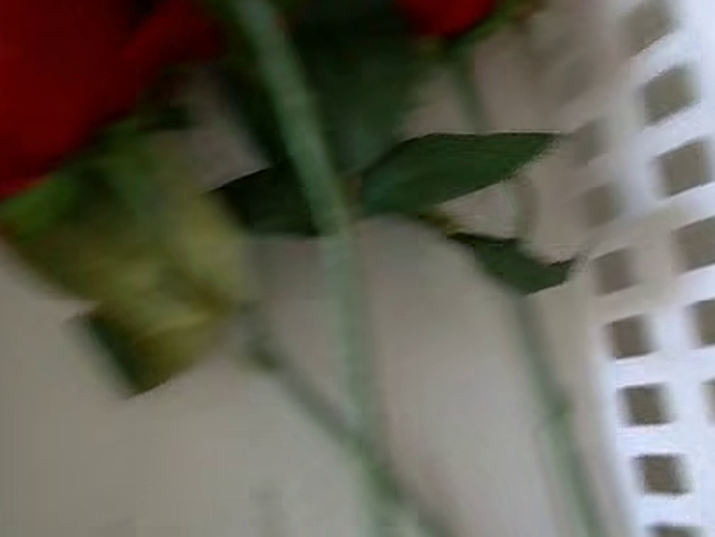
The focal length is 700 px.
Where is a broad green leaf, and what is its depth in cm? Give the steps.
Pixel: (413, 177)
Edges: (445, 135), (468, 193)
Size in the image = sqrt((468 - 445)^2 + (193 - 135)^2) = 62 px
Physical size: about 1.9 cm
Depth = focal length * physical size / size in the image = 700 * 1.9 / 62 = 21.5 cm
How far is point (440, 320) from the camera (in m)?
0.26
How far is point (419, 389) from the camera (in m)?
0.25
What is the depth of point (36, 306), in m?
0.22
